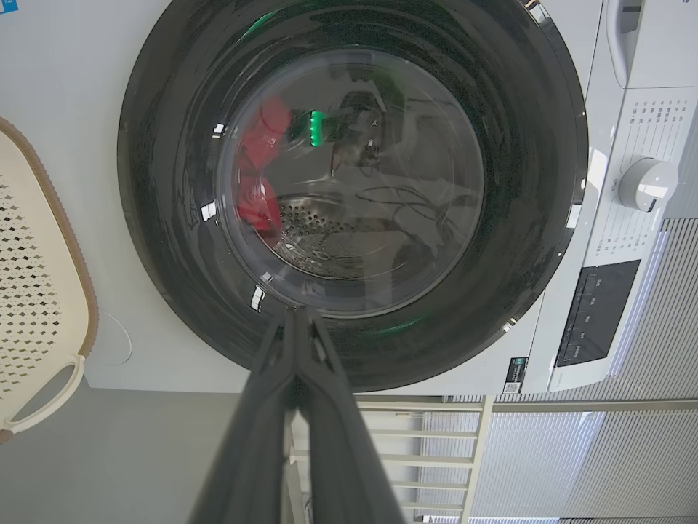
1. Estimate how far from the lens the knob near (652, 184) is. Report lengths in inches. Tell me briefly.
In camera coordinates, the knob near (652, 184) has a depth of 13.1 inches.
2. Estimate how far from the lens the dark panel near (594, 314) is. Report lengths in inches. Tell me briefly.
In camera coordinates, the dark panel near (594, 314) has a depth of 16.0 inches.
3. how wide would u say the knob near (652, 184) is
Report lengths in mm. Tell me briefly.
The knob near (652, 184) is roughly 47 millimeters across.
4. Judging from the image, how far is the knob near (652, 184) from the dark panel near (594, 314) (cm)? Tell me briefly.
The 3D distance between the knob near (652, 184) and the dark panel near (594, 314) comes to 15.6 centimeters.
